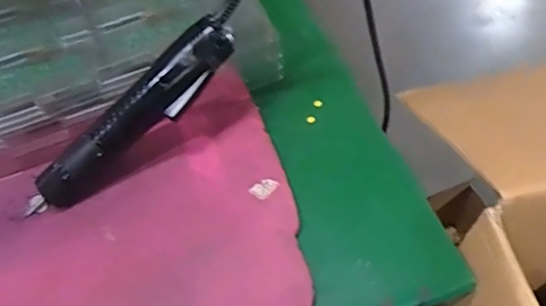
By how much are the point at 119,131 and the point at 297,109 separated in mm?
165

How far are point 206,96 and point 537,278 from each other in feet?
1.188

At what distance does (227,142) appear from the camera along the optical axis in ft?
1.636

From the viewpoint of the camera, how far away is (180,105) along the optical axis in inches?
17.80

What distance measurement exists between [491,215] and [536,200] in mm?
136

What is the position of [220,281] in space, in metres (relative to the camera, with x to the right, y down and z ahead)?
(-0.040, 0.097, 0.419)

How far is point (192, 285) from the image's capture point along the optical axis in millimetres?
418

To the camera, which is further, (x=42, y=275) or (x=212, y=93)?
(x=212, y=93)

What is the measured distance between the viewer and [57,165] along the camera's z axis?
45.3 centimetres

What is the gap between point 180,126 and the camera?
0.500 meters

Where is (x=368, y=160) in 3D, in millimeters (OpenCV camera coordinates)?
(86, 6, 499)

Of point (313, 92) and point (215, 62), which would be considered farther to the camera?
point (313, 92)

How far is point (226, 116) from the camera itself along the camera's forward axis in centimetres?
51.3

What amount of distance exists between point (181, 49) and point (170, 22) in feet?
0.368

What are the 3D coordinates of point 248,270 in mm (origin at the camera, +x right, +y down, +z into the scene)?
(-18, 90, 423)

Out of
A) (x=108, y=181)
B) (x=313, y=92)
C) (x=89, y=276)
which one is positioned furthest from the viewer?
(x=313, y=92)

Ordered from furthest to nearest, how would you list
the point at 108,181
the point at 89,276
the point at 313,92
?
the point at 313,92 > the point at 108,181 > the point at 89,276

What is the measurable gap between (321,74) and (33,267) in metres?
0.314

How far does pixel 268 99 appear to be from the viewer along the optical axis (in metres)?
0.538

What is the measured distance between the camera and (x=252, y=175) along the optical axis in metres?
0.472

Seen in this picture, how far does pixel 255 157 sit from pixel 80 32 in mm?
205

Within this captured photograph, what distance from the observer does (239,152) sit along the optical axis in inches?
19.20

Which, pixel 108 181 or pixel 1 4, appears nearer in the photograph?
pixel 108 181
